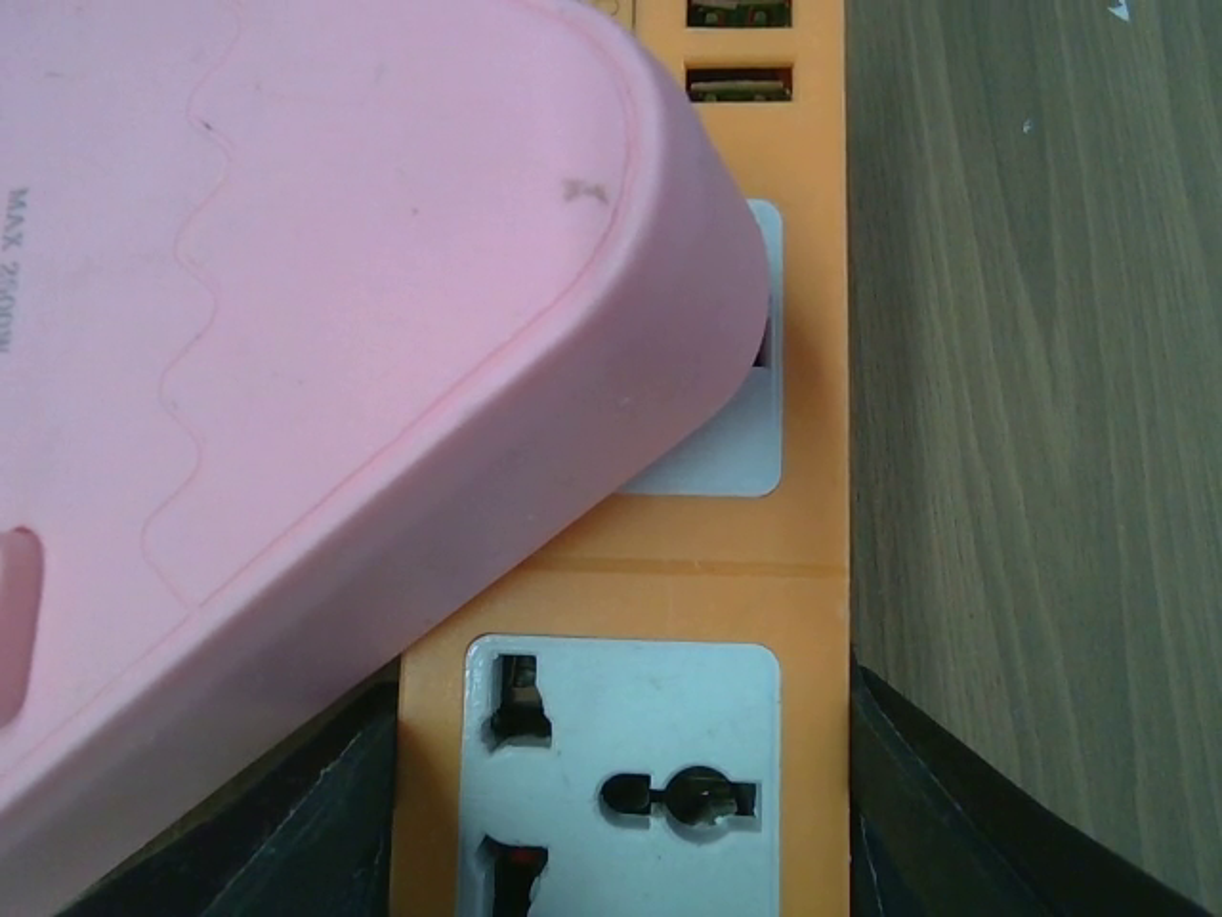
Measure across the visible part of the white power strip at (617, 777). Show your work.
True span ≈ 3.4 cm
Edge pixels: (462, 776), (777, 780)
Span in pixels = √((777 - 462)² + (780 - 776)²) = 315 px
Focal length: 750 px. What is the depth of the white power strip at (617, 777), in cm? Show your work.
Distance from the camera = focal length × true span / span in pixels = 750 × 3.4 / 315 = 8.1 cm
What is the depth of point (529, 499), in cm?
7.0
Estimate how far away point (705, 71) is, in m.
0.093
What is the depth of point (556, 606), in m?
0.081
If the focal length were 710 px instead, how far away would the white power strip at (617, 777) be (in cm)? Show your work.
Distance from the camera = focal length × true span / span in pixels = 710 × 3.4 / 315 = 7.7 cm
